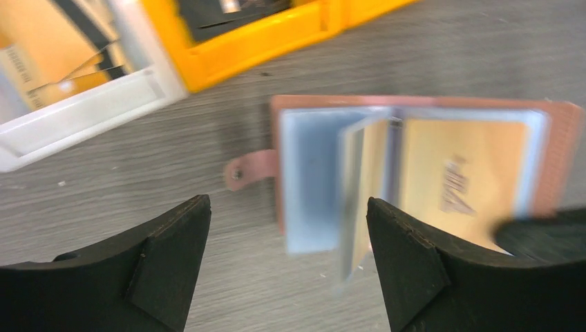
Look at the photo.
<question>how far left-right is the yellow credit card seen at (462,155) relative to the hand
[centimeters]</question>
<answer>right: 8.9 centimeters</answer>
